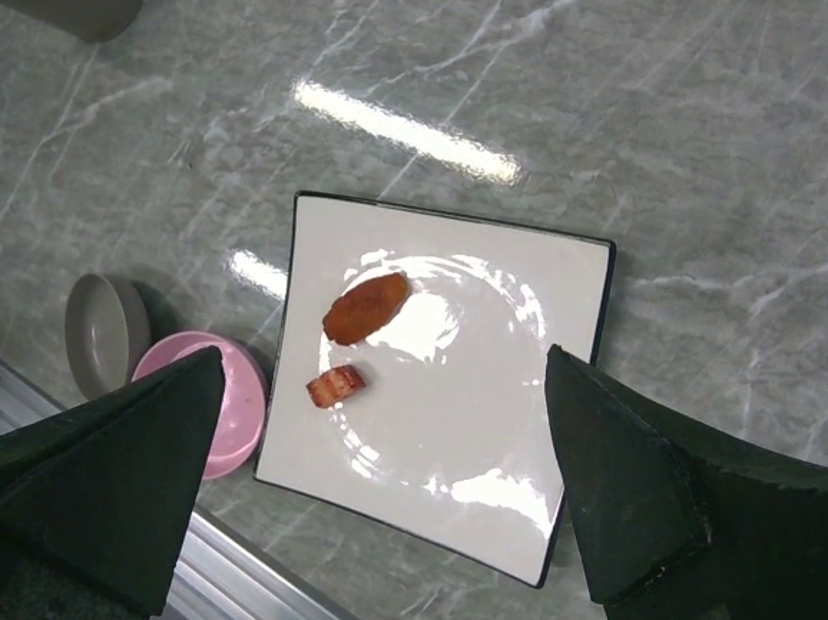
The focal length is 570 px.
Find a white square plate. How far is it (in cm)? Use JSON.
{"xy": [441, 453], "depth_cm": 37.2}
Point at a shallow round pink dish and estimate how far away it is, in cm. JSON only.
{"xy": [238, 431], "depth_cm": 43.8}
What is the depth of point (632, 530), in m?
0.092
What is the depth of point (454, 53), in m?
0.372
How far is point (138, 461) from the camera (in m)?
0.102
